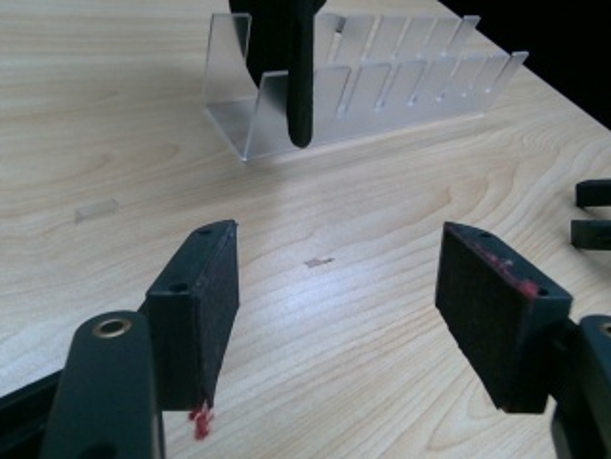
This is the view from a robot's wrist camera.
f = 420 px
proximity winner the spot at pixel [62, 354] vs the spot at pixel [430, 295]: the spot at pixel [62, 354]
the rack at [373, 87] depth: 294 millimeters
the spot at pixel [457, 247] camera range: 93 millimeters
